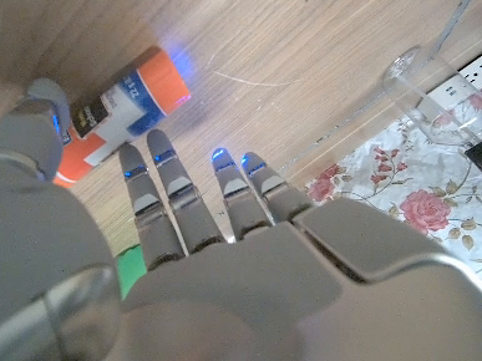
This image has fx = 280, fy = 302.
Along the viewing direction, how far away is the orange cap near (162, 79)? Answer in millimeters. 137 mm
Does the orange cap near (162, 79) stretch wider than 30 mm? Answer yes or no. No
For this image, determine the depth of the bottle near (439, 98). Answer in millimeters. 312 mm
